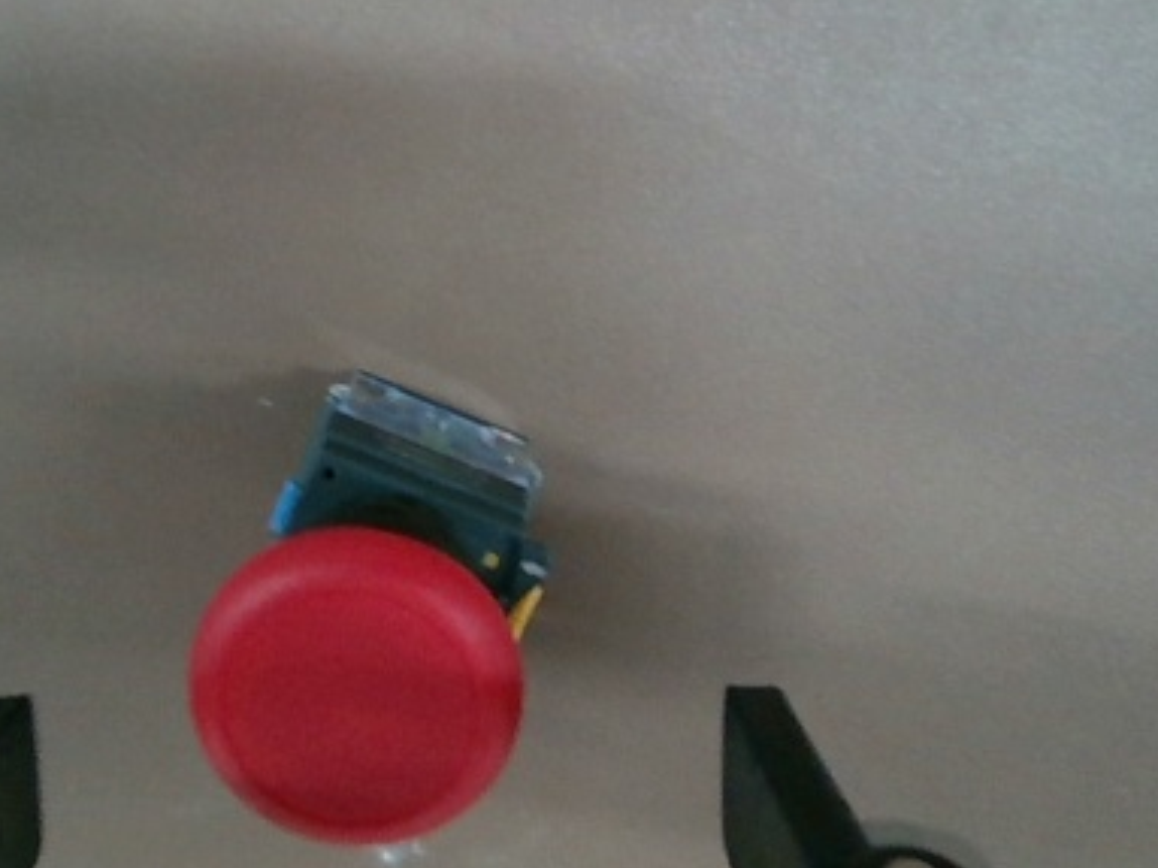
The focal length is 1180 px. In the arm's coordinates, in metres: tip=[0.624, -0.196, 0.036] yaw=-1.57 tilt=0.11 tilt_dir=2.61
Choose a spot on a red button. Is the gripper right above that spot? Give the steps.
Red button: at (352, 672)
Going straight down, the gripper lands at: (386, 719)
Gap right in the image ≈ -0.001 m
Gap up in the image ≈ 0.018 m
Image right, in the arm's axes = (cos(yaw), sin(yaw)) = (cos(-1.57), sin(-1.57)) = (0.001, -1.000)
Image up, in the arm's axes = (-sin(yaw), cos(yaw)) = (1.000, 0.001)
Move = gap right × image right + gap up × image up = -0.001 × (0.001, -1.000) + 0.018 × (1.000, 0.001) = (0.018, 0.001) m
Goal = tip + move = (0.624, -0.196) + (0.018, 0.001) = (0.642, -0.195) m
Length of the move = √(0.018² + 0.001²) = 0.018 m
Lined up (within 0.02 m)? 0.018 < 0.02, so yes
